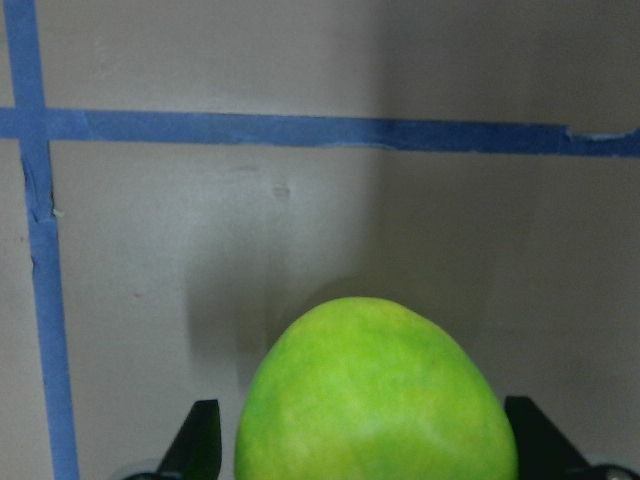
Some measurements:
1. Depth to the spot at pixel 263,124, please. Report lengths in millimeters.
150 mm
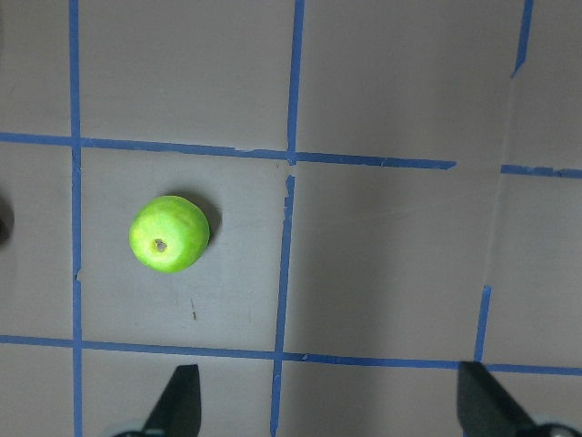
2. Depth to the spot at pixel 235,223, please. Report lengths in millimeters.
480 mm
